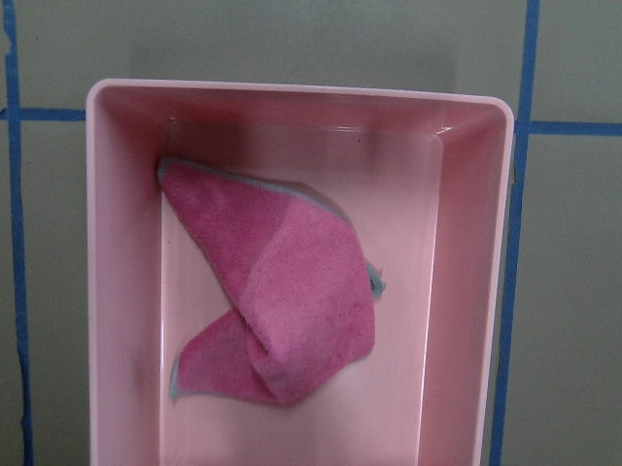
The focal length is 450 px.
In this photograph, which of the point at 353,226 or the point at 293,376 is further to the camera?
the point at 353,226

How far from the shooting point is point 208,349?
36.6cm

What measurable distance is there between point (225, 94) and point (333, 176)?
0.394ft

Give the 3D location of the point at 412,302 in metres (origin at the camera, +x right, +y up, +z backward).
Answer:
(0.084, -0.059, -0.375)

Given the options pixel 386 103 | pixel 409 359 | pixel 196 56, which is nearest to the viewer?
pixel 386 103

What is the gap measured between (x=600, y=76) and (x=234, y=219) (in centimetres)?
31.4

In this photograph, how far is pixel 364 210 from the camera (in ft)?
1.21

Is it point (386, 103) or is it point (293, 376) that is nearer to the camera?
point (386, 103)

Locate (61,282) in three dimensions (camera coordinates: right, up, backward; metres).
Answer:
(-0.208, -0.042, -0.372)

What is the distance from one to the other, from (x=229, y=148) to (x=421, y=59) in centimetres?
16.7

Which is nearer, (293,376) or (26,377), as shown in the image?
(293,376)

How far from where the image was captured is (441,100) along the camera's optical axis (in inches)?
10.19

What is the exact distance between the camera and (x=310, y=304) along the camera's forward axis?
1.090 ft

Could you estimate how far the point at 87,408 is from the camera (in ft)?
1.26

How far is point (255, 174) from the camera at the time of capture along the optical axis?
1.197ft

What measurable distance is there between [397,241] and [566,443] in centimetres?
23.6

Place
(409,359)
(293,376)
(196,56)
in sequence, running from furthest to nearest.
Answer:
(409,359), (196,56), (293,376)

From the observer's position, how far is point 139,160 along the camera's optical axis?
1.058ft

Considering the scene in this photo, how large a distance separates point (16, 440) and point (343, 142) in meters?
0.38

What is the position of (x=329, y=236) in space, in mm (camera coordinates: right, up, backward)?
(14, -4, -345)

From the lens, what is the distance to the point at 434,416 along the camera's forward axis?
355 millimetres

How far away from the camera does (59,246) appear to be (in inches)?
14.53

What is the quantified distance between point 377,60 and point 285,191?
0.416 ft
